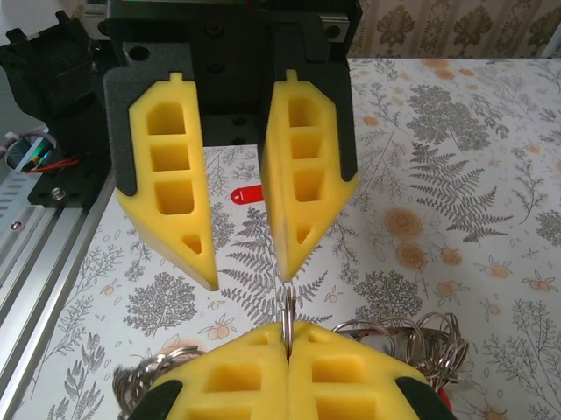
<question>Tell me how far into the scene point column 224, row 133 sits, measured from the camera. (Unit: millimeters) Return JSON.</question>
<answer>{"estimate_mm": 157}</answer>
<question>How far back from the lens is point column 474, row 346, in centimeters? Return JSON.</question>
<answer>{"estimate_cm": 27.8}</answer>
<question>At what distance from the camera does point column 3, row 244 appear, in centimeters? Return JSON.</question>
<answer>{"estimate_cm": 34.3}</answer>
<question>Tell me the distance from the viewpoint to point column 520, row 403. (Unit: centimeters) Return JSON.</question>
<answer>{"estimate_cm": 25.1}</answer>
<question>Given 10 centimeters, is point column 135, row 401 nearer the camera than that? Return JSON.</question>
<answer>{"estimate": false}</answer>
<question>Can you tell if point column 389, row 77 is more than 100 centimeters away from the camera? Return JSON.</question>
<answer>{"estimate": false}</answer>
